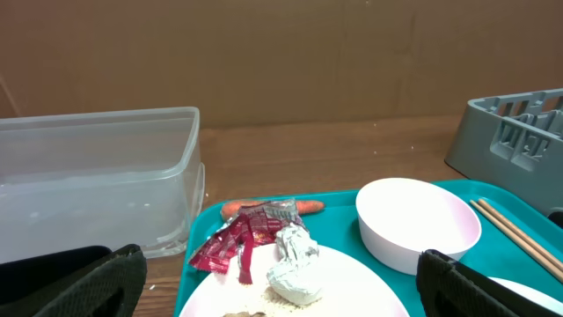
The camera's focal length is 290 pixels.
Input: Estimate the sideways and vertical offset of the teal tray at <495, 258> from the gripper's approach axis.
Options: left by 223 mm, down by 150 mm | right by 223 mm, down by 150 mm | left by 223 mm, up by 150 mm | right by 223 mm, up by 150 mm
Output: right by 223 mm, down by 150 mm
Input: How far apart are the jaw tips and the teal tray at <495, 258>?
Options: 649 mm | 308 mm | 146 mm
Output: 308 mm
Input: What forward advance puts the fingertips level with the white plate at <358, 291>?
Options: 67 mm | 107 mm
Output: 107 mm
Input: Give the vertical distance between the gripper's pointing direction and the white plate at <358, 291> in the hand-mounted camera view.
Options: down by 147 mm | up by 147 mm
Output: down by 147 mm
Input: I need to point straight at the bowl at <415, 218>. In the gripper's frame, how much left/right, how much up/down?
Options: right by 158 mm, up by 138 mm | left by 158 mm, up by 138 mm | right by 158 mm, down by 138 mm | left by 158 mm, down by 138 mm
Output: right by 158 mm, down by 138 mm
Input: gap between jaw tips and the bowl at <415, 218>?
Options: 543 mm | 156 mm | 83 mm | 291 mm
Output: 291 mm
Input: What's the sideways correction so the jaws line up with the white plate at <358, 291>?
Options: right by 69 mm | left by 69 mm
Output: right by 69 mm
